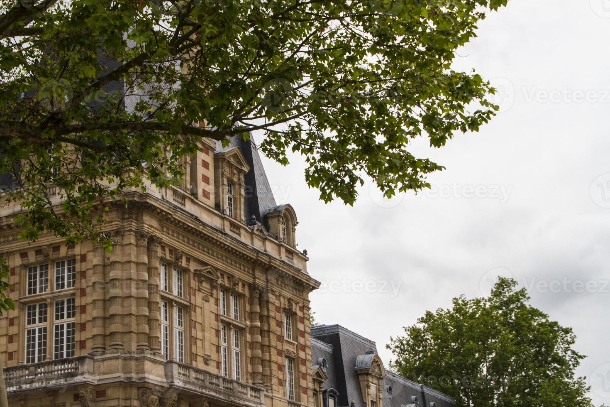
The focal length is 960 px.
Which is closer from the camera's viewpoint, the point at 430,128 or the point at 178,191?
the point at 430,128

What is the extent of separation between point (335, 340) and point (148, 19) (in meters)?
38.1

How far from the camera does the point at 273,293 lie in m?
42.8

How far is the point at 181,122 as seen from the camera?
1858 cm

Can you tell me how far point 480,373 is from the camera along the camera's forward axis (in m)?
68.2

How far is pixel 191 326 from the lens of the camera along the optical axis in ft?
121

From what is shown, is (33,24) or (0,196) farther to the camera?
(0,196)

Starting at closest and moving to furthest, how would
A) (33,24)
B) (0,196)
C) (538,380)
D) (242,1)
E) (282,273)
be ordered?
(242,1) < (33,24) < (0,196) < (282,273) < (538,380)

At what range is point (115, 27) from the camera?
1695cm

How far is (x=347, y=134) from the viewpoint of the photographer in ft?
63.4

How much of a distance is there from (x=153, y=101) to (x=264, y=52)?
861 inches

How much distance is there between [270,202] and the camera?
46.5 metres

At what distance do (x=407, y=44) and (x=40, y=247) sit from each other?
832 inches

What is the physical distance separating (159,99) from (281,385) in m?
22.5

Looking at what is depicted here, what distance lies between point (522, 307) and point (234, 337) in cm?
3732

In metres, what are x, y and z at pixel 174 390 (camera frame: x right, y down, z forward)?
(-4.58, 6.58, 33.72)

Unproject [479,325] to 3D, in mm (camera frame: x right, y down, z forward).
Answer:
(12387, 8655, 67812)

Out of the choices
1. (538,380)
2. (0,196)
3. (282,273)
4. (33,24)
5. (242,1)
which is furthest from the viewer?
(538,380)

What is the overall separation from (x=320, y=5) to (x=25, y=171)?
10195 millimetres

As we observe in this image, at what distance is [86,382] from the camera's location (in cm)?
3212

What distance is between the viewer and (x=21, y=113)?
20953 millimetres

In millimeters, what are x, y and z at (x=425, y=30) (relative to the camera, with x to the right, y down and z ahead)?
(2323, -3327, 18391)

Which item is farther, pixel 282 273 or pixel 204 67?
pixel 282 273
